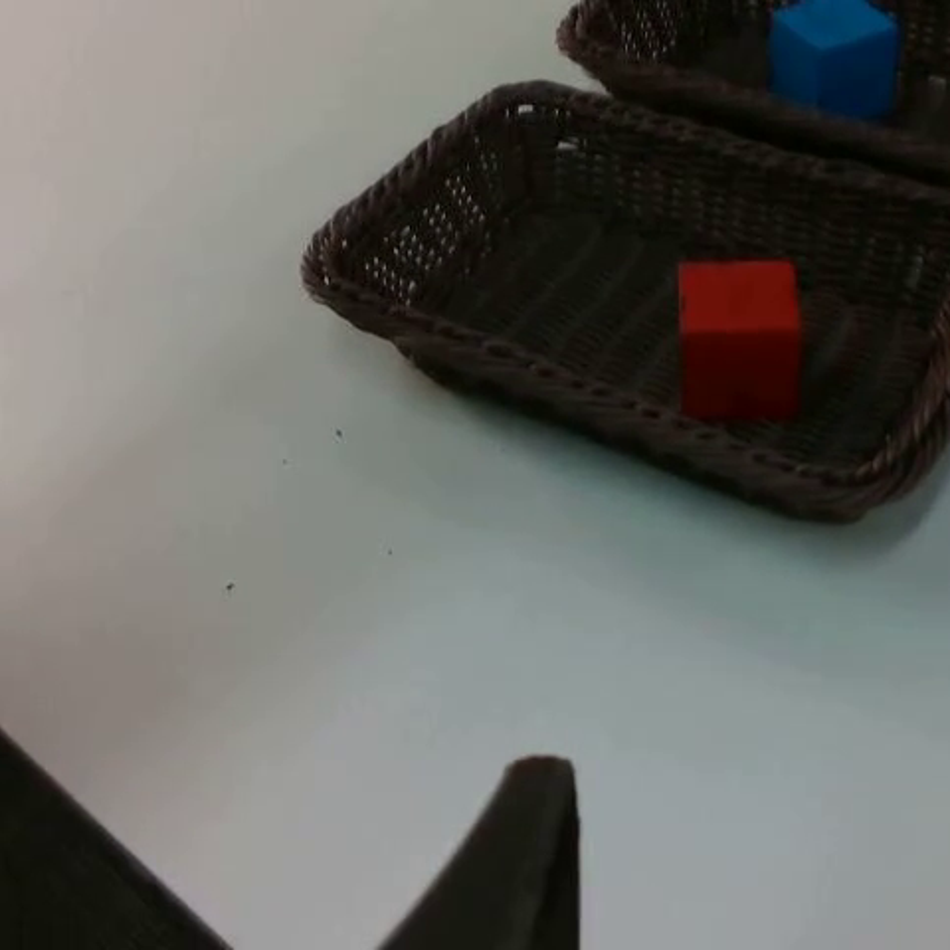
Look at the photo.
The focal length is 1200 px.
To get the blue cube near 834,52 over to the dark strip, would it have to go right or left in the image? Left
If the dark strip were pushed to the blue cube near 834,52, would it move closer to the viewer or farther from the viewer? Farther
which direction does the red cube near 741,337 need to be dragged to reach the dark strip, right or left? Left
